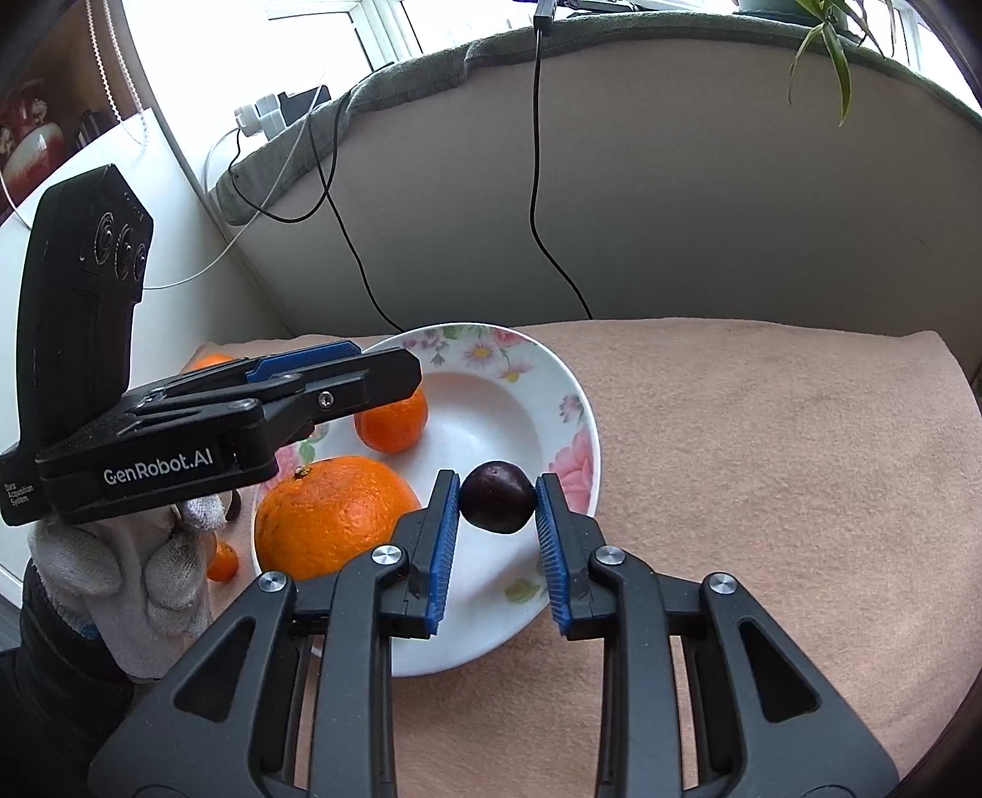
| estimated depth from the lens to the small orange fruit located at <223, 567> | 17 cm |
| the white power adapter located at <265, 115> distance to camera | 31 cm |
